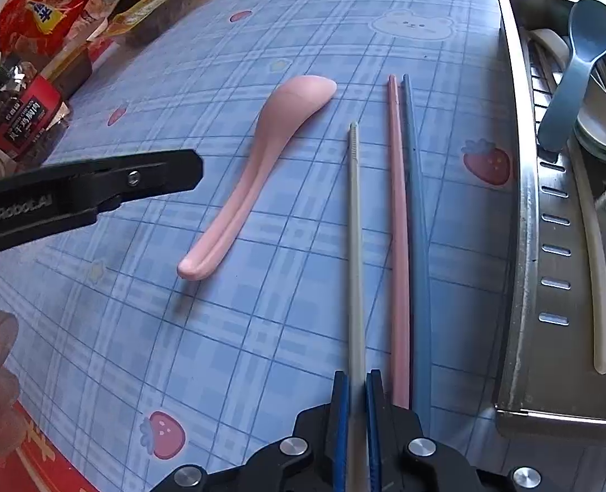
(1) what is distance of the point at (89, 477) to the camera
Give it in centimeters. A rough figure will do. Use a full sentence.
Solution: Along the camera's viewing axis, the point at (89, 477) is 14 centimeters out.
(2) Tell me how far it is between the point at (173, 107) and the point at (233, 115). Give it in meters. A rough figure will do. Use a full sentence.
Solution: The distance from the point at (173, 107) to the point at (233, 115) is 0.07 meters.
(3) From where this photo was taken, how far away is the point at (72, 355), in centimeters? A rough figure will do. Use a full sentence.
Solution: From the viewpoint of this photo, the point at (72, 355) is 18 centimeters away.
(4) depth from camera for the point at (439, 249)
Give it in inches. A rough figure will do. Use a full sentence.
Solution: The camera sees the point at (439, 249) at a depth of 5 inches.
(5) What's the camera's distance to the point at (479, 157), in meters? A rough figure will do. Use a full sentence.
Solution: The estimated depth of the point at (479, 157) from the camera is 0.15 meters.
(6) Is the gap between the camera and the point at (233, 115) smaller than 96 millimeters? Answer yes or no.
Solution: No
